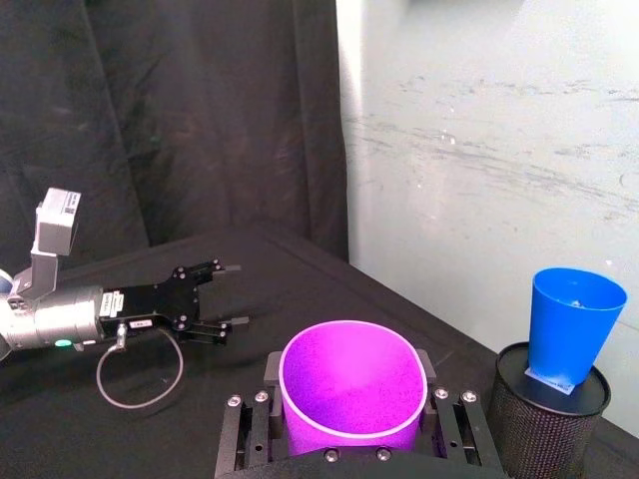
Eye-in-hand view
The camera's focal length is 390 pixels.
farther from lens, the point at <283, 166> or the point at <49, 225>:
The point at <283, 166>
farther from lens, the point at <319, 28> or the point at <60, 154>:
The point at <319, 28>
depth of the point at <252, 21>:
78.4cm
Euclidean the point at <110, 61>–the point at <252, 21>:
28.1cm
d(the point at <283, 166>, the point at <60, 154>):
44.8cm
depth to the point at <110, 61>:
70.8cm
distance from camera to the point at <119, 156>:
74.6cm
